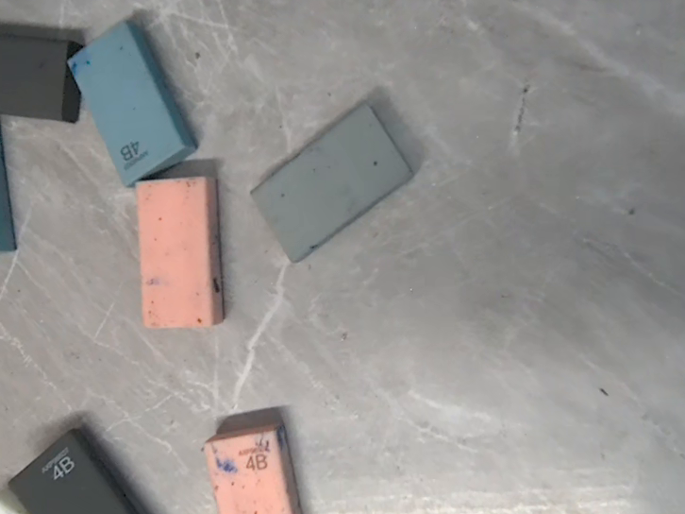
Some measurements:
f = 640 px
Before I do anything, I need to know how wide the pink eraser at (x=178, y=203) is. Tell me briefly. A grasp on the pink eraser at (x=178, y=203) requires a jaw opening of about 26mm.
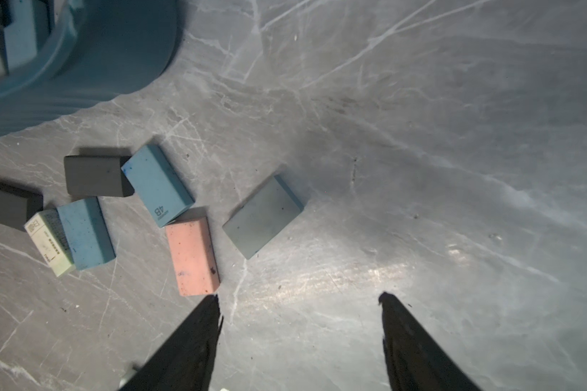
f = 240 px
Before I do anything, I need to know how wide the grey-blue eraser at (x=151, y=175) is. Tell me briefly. A grasp on the grey-blue eraser at (x=151, y=175) requires a jaw opening of about 27mm.
